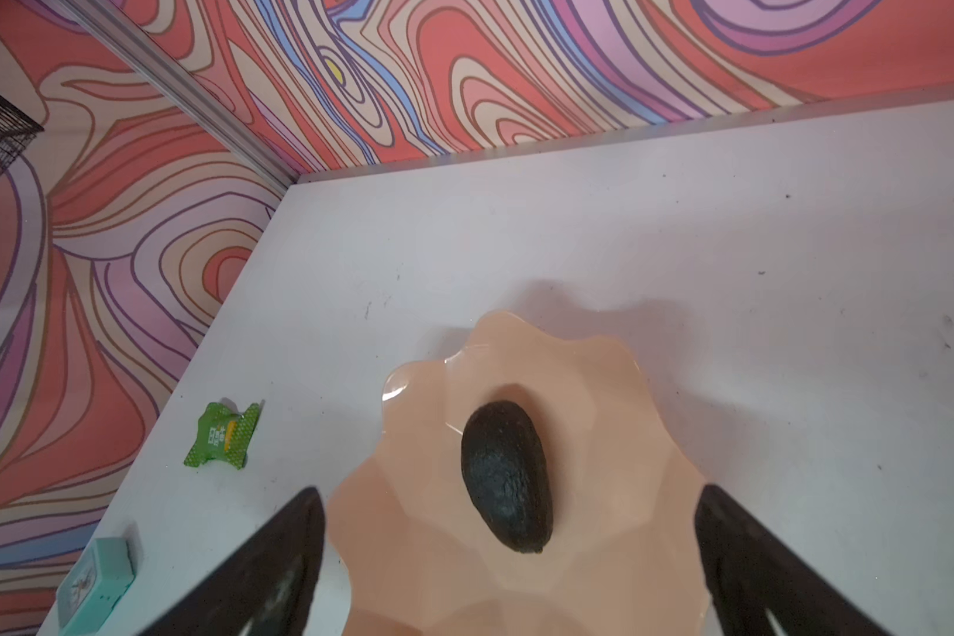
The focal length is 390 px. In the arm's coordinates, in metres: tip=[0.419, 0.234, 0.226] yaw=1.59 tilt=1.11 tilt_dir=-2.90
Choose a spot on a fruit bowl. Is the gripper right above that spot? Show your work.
Fruit bowl: at (613, 578)
Where the gripper would land: (632, 543)
Offset right in the picture: about -0.015 m
Offset up in the picture: about -0.017 m
Picture right, in the arm's axes = (cos(yaw), sin(yaw)) = (cos(1.59), sin(1.59)) = (-0.019, 1.000)
Picture up, in the arm's axes = (-sin(yaw), cos(yaw)) = (-1.000, -0.019)
Move = offset right * picture right + offset up * picture up = -0.015 * (-0.019, 1.000) + (-0.017) * (-1.000, -0.019) = (0.017, -0.015) m
Goal = tip + move = (0.419, 0.234) + (0.017, -0.015) = (0.436, 0.219) m
Distance to move = sqrt(0.017^2 + (-0.015)^2) = 0.023 m
Lined up (within 0.02 m)? 0.023 >= 0.02, so no
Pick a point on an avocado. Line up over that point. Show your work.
Avocado: at (500, 449)
Where the gripper would land: (632, 543)
Offset right in the picture: about -0.073 m
Offset up in the picture: about 0.051 m
Picture right, in the arm's axes = (cos(yaw), sin(yaw)) = (cos(1.59), sin(1.59)) = (-0.019, 1.000)
Picture up, in the arm's axes = (-sin(yaw), cos(yaw)) = (-1.000, -0.019)
Move = offset right * picture right + offset up * picture up = -0.073 * (-0.019, 1.000) + 0.051 * (-1.000, -0.019) = (-0.050, -0.074) m
Goal = tip + move = (0.419, 0.234) + (-0.050, -0.074) = (0.369, 0.160) m
Distance to move = sqrt((-0.050)^2 + (-0.074)^2) = 0.089 m
Lined up already (within 0.02 m)? 0.089 >= 0.02, so no
